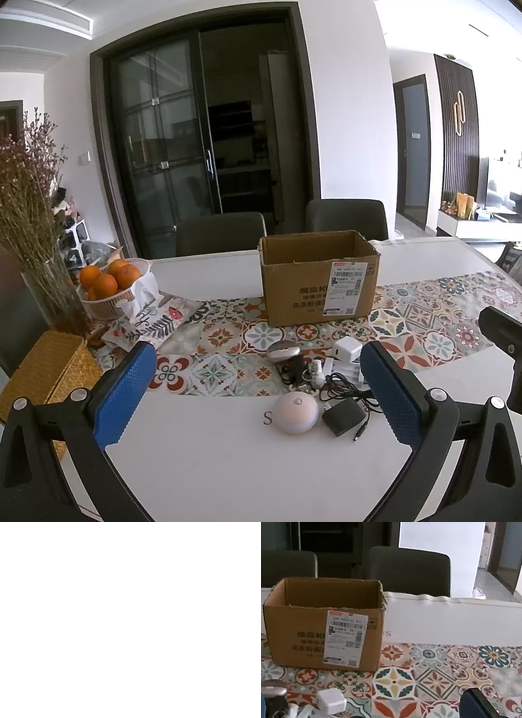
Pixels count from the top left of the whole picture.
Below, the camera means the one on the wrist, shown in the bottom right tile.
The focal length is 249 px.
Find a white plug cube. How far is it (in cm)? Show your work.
Location: (331, 701)
Edges: (316, 704), (345, 698)
Span in the image = √((345 − 316)² + (704 − 698)²) = 30 px
Actual span ≈ 5.2 cm
Depth = focal length × actual span / span in the image = 249 × 5.2 / 30 = 43.2 cm
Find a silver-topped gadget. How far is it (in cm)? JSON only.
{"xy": [274, 688], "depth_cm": 43.6}
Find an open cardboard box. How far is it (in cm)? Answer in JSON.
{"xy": [326, 629], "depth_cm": 46.6}
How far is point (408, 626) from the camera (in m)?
0.695
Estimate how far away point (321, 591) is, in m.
0.583
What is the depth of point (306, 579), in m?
0.571
